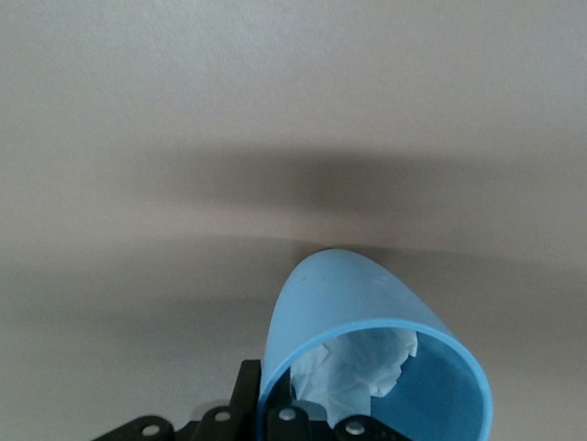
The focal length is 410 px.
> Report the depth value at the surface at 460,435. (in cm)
Maybe 15.6cm.
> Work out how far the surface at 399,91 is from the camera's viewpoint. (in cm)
Depth: 20.9cm.
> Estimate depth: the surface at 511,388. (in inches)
Somewhere near 10.9in.
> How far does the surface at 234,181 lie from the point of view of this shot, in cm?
22.0cm or so.
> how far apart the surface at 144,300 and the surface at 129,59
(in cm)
I'd say 13.4cm.
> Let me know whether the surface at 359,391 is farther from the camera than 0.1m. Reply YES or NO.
YES
